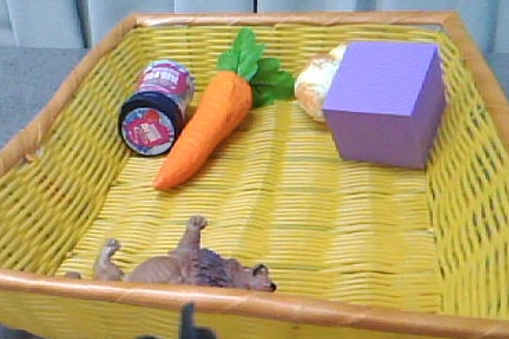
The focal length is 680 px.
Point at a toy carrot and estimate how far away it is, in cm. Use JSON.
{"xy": [248, 80], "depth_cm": 55.2}
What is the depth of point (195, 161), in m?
0.48
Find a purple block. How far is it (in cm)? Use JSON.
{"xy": [383, 104], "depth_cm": 43.8}
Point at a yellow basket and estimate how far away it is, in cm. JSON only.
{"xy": [403, 267], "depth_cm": 38.6}
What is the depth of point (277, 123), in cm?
55.2
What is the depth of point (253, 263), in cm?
39.8
